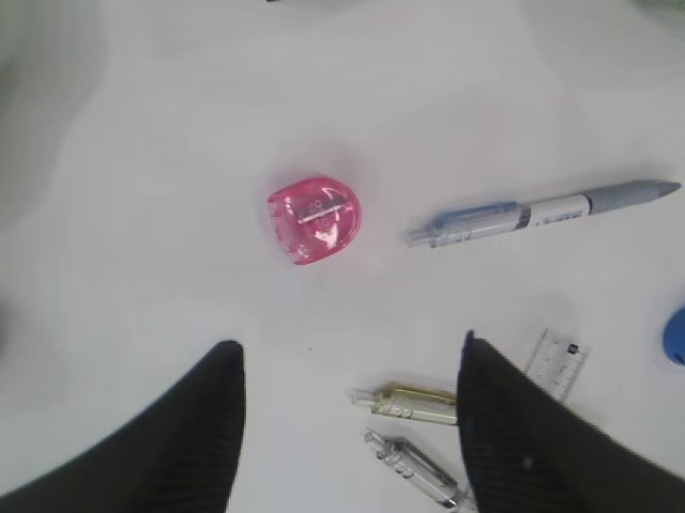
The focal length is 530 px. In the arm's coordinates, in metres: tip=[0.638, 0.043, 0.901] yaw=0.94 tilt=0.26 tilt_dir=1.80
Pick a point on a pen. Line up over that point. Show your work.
Pen: at (498, 218)
Going straight down, the gripper lands at: (304, 262)
Gap right in the picture ≈ 0.096 m
Gap up in the picture ≈ 0.018 m
Picture right, in the arm's axes = (cos(yaw), sin(yaw)) = (cos(0.94), sin(0.94)) = (0.590, 0.808)
Picture up, in the arm's axes = (-sin(yaw), cos(yaw)) = (-0.808, 0.590)
Move = gap right × picture right + gap up × picture up = 0.096 × (0.590, 0.808) + 0.018 × (-0.808, 0.590) = (0.042, 0.088) m
Target = tip + move = (0.638, 0.043) + (0.042, 0.088) = (0.680, 0.131) m
Length of the move = √(0.042² + 0.088²) = 0.098 m
Already lined up (within 0.02 m)? 0.098 ≥ 0.02, so no
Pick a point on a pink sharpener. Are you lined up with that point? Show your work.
Pink sharpener: at (315, 214)
Going straight down, the gripper lands at: (304, 262)
Gap right in the picture ≈ 0.005 m
Gap up in the picture ≈ 0.022 m
Picture right, in the arm's axes = (cos(yaw), sin(yaw)) = (cos(0.94), sin(0.94)) = (0.590, 0.808)
Picture up, in the arm's axes = (-sin(yaw), cos(yaw)) = (-0.808, 0.590)
Move = gap right × picture right + gap up × picture up = 0.005 × (0.590, 0.808) + 0.022 × (-0.808, 0.590) = (-0.015, 0.017) m
Target = tip + move = (0.638, 0.043) + (-0.015, 0.017) = (0.623, 0.060) m
Length of the move = √((-0.015)² + 0.017²) = 0.023 m
Lined up (within 0.02 m)? 0.023 ≥ 0.02, so no
